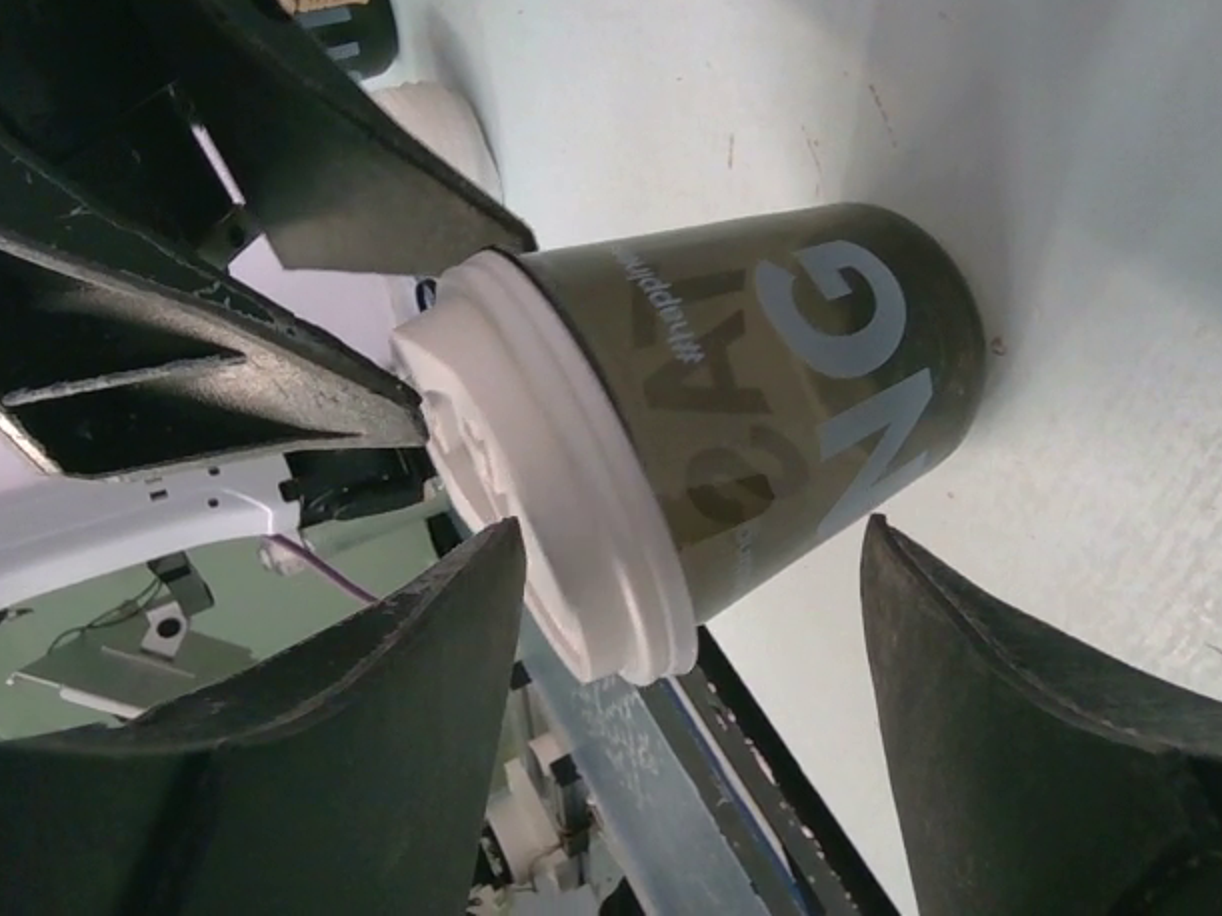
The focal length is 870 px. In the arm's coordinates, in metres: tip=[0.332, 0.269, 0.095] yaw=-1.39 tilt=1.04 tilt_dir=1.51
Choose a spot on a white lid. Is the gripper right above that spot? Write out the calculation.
White lid: pixel (531, 447)
Spot straight below the gripper: (799, 487)
Error right in the picture ≈ -0.010 m
Error up in the picture ≈ 0.021 m
Picture right, in the arm's axes = (cos(yaw), sin(yaw)) = (cos(-1.39), sin(-1.39)) = (0.180, -0.984)
Picture up, in the arm's axes = (-sin(yaw), cos(yaw)) = (0.984, 0.180)
Move = error right * picture right + error up * picture up = -0.010 * (0.180, -0.984) + 0.021 * (0.984, 0.180) = (0.019, 0.014) m
Target = tip + move = (0.332, 0.269) + (0.019, 0.014) = (0.351, 0.283) m
Distance to move = sqrt(0.019^2 + 0.014^2) = 0.024 m
Lined up (within 0.02 m)? 0.024 >= 0.02, so no
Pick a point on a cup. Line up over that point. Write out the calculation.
Cup: pixel (701, 385)
Spot straight below the gripper: (799, 487)
Error right in the picture ≈ -0.008 m
Error up in the picture ≈ 0.024 m
Picture right, in the arm's axes = (cos(yaw), sin(yaw)) = (cos(-1.39), sin(-1.39)) = (0.180, -0.984)
Picture up, in the arm's axes = (-sin(yaw), cos(yaw)) = (0.984, 0.180)
Move = error right * picture right + error up * picture up = -0.008 * (0.180, -0.984) + 0.024 * (0.984, 0.180) = (0.022, 0.012) m
Target = tip + move = (0.332, 0.269) + (0.022, 0.012) = (0.354, 0.281) m
Distance to move = sqrt(0.022^2 + 0.012^2) = 0.025 m
Lined up before the move (within 0.02 m)? 0.025 >= 0.02, so no
